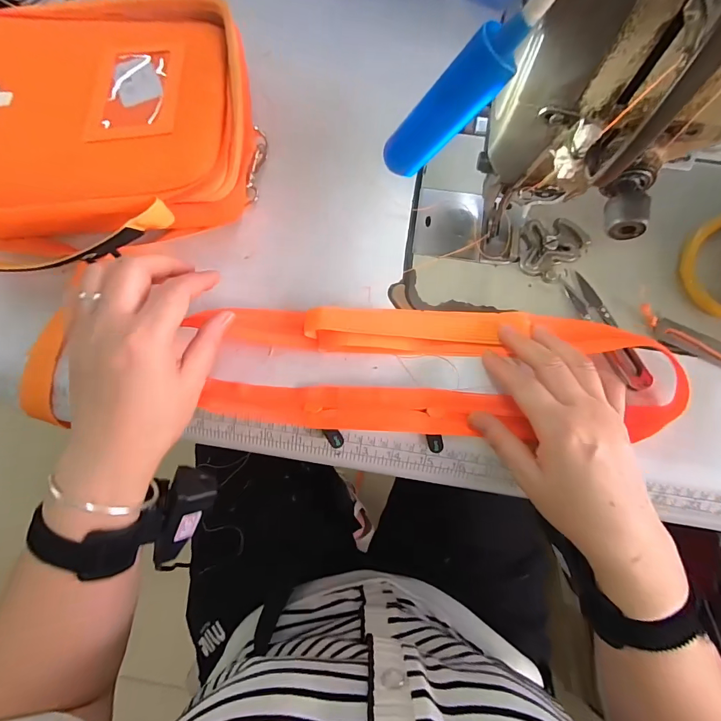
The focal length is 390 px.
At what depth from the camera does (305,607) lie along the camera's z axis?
0.370m

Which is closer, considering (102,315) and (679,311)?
(102,315)

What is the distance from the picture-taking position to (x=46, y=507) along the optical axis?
0.232 metres

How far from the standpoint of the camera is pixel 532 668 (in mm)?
389

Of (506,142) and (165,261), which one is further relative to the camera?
(165,261)

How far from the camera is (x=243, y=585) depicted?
0.440 m

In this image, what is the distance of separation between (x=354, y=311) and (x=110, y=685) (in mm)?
333

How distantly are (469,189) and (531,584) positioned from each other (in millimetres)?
423

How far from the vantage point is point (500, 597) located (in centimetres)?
42.3

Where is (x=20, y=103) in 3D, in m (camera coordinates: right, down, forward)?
(-0.257, -0.194, 0.295)

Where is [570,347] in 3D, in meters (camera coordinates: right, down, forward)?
(0.148, -0.009, 0.275)

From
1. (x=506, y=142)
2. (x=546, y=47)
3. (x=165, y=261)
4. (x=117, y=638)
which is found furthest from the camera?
(x=117, y=638)

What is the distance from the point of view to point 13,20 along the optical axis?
314 millimetres

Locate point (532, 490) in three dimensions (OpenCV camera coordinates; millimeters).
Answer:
(111, 84, 252)

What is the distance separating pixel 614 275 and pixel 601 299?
2.5 cm

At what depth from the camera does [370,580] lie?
38.3 cm

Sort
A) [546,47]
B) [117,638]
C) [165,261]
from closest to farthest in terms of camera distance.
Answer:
[546,47] < [165,261] < [117,638]

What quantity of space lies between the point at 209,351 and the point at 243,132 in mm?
174

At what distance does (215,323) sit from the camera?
263 mm

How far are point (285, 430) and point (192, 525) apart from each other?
0.312 ft

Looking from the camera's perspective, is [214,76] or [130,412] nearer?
[130,412]

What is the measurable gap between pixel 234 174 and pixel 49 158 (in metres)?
0.132

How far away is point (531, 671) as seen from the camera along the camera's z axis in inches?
15.10
